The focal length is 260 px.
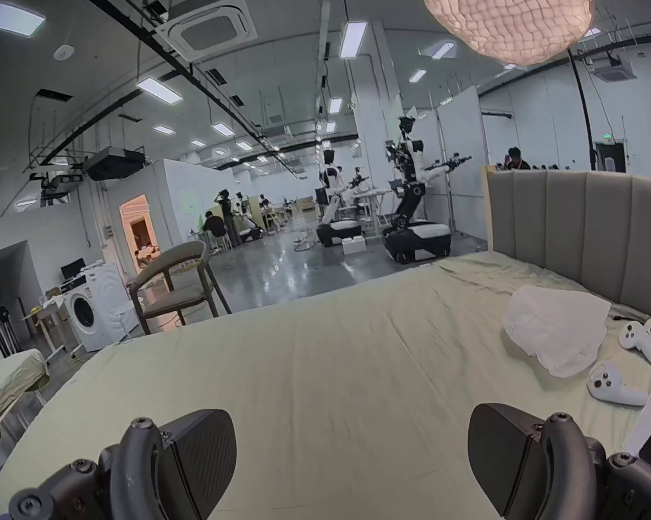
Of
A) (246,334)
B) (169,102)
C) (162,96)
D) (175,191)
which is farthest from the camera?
(175,191)

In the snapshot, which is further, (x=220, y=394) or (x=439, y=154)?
(x=439, y=154)

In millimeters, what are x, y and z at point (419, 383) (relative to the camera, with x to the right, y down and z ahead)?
(172, 229, 430)

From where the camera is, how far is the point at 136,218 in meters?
6.29

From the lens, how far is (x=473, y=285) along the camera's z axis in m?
0.75

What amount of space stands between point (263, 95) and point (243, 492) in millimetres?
8670

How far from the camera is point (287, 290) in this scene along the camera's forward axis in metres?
2.73

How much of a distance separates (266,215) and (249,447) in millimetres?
7225

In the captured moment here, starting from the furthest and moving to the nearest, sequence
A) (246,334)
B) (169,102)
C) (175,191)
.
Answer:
(175,191) > (169,102) > (246,334)

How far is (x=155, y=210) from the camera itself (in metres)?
6.21

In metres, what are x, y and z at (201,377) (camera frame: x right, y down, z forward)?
(-0.338, 0.300, 0.604)

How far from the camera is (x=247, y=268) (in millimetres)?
4316

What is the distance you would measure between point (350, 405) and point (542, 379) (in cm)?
36.3

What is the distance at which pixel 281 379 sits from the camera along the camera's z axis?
53.9 centimetres

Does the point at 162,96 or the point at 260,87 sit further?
the point at 260,87

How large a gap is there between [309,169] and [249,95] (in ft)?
9.84

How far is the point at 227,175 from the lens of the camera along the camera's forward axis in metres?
7.53

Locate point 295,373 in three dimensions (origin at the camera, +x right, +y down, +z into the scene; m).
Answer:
(-0.073, 0.254, 0.551)

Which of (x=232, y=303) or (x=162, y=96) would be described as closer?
(x=232, y=303)

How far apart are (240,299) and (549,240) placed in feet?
9.30

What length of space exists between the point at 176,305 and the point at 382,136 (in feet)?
18.30

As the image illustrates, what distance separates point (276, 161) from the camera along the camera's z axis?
7508 mm

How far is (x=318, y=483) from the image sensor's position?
0.916 ft
